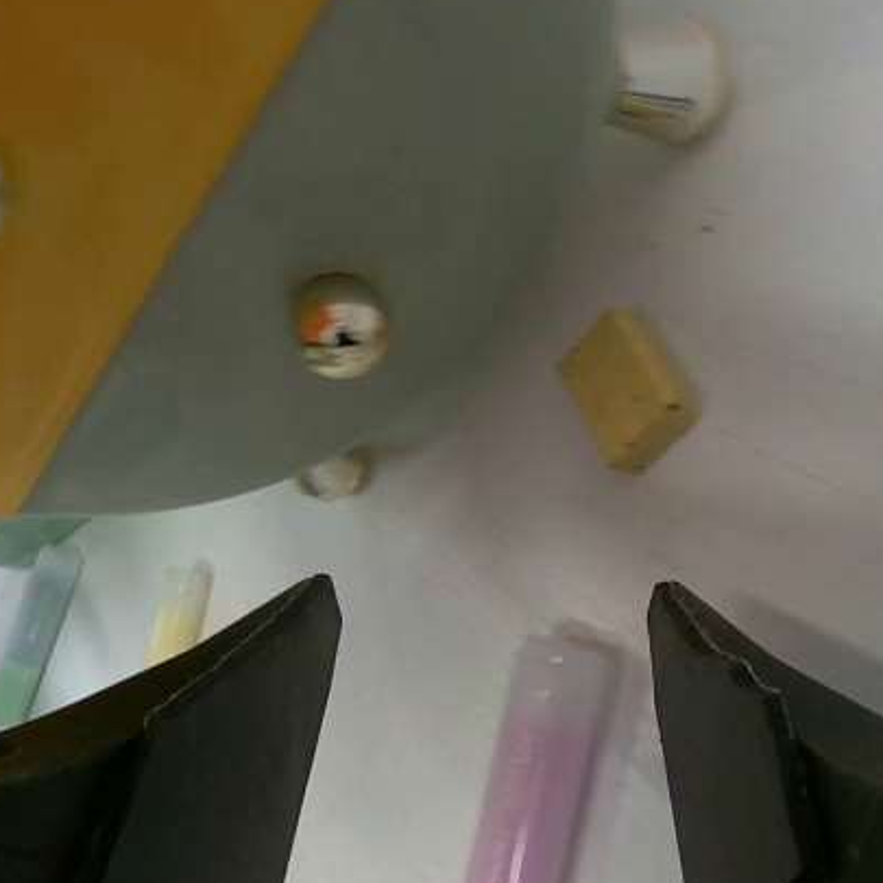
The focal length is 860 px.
the pink highlighter located at (x=563, y=679) distance from lens (centimeters):
19
the small tan eraser located at (x=637, y=402) measured width (centimeters):
2
the pink highlighter located at (x=563, y=679)–the small tan eraser located at (x=637, y=402) distance (centimeters):
6
